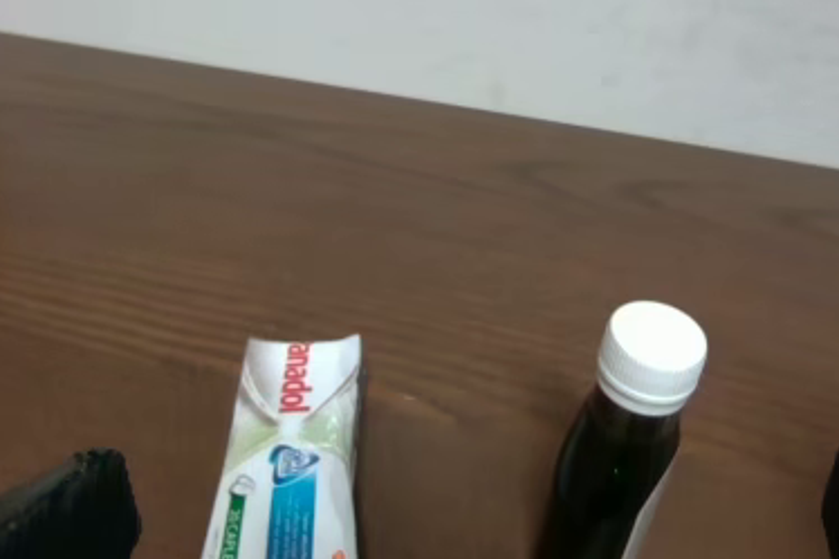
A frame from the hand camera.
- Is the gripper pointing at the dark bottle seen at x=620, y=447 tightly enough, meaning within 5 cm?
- No
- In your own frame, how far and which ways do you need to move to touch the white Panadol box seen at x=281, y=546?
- Left: 5.8 cm, down: 12.3 cm, forward: 9.3 cm
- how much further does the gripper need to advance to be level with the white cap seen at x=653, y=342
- 10.6 cm
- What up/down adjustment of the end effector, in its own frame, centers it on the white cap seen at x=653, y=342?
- Down: 5.3 cm
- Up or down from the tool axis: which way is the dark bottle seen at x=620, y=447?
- Down
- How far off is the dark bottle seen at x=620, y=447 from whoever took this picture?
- 22.0 cm
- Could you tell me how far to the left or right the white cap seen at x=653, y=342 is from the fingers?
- Right: 5.6 cm
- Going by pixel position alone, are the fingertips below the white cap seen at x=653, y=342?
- Yes
